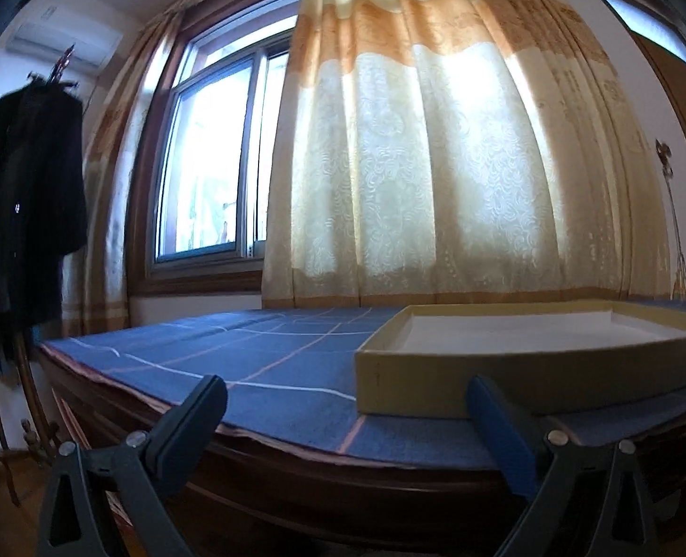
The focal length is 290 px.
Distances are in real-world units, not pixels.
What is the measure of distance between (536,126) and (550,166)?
11.1 cm

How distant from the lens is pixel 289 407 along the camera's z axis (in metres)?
0.132

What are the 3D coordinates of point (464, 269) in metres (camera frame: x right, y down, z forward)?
(0.270, -0.022, 0.604)

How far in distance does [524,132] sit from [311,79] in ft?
1.979

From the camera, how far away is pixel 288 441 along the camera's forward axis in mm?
98

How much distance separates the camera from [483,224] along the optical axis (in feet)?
1.917

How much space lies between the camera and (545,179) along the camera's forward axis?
0.516 metres

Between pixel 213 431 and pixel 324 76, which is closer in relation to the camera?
pixel 213 431

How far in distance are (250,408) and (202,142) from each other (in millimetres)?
1254

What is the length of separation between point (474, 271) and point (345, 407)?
0.556 m

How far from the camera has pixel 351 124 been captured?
670 mm

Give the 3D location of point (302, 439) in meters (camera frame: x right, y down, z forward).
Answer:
(-0.016, 0.063, 0.100)

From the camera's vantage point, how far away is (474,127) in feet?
1.872

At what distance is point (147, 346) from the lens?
0.260m

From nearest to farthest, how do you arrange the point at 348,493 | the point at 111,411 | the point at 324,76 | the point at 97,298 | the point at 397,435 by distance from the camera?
the point at 348,493 < the point at 397,435 < the point at 111,411 < the point at 324,76 < the point at 97,298

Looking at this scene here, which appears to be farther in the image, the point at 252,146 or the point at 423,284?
the point at 252,146

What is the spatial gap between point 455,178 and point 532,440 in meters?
0.632

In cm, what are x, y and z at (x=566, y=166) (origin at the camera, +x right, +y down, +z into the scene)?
(52.2, -27.3, 49.2)

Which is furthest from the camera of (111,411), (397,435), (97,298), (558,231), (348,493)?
(97,298)

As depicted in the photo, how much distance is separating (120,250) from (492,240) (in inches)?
53.43

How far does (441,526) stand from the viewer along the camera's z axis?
73mm

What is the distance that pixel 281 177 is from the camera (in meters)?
0.718

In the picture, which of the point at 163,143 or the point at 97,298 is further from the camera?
the point at 163,143
